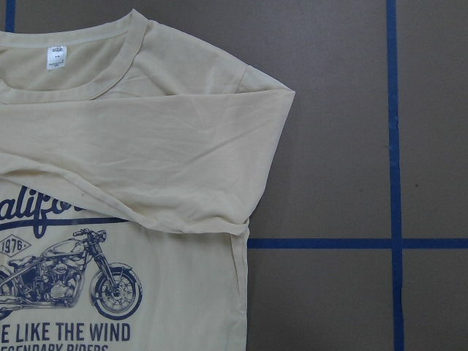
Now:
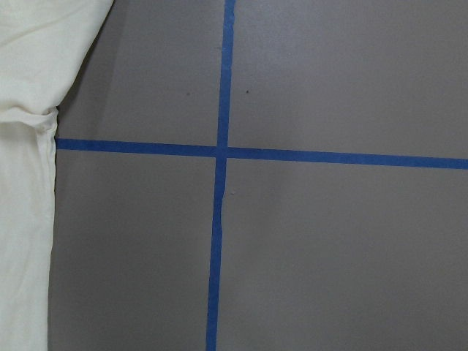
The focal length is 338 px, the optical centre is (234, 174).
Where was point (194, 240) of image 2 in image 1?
[377, 330]
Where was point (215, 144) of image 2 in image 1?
[390, 236]
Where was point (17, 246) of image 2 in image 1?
[216, 340]
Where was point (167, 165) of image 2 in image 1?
[346, 259]
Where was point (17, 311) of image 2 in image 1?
out of view
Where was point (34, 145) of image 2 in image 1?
[227, 246]
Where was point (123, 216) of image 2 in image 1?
[309, 308]
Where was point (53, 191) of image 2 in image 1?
[246, 288]
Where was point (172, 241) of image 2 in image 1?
[357, 331]
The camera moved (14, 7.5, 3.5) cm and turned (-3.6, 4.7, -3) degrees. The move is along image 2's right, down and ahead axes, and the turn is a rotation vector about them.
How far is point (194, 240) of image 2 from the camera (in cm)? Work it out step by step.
In image 1: (377, 330)
Lens distortion: small
Corrected for the turn = (377, 330) rotated by (3.6, -4.7, 3) degrees = (335, 307)
Disparity in x = 335 - 194 = 141 px
Pixels from centre = 335 - 234 = 101 px
Depth = (focal length * move right - pixels from centre * move ahead) / disparity = (338 * 14 - 101 * 3.5) / 141 = (4732 - 353.5) / 141 = 4378.5 / 141 = 31.1 cm
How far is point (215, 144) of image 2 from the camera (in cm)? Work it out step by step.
In image 1: (390, 236)
Lens distortion: small
Corrected for the turn = (390, 236) rotated by (3.6, -4.7, 3) degrees = (353, 220)
Disparity in x = 353 - 215 = 138 px
Pixels from centre = 353 - 234 = 119 px
Depth = (focal length * move right - pixels from centre * move ahead) / disparity = (338 * 14 - 119 * 3.5) / 138 = (4732 - 416.5) / 138 = 4315.5 / 138 = 31.3 cm
